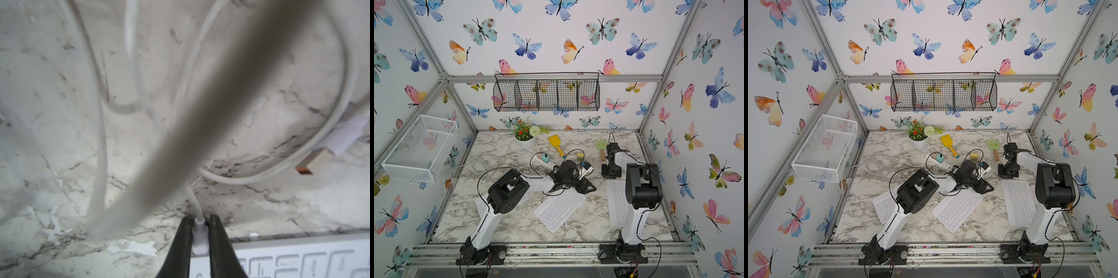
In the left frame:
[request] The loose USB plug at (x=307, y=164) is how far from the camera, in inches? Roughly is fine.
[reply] Close to 3 in.
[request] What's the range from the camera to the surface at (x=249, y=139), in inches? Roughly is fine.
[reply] Roughly 3 in from the viewpoint.
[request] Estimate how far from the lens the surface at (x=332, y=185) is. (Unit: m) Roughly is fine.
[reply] The surface at (x=332, y=185) sits about 0.08 m away.
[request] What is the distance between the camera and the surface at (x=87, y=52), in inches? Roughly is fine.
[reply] 3 in.
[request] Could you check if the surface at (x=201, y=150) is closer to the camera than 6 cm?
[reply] No.
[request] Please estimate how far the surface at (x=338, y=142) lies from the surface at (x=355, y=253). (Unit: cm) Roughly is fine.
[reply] Close to 7 cm.
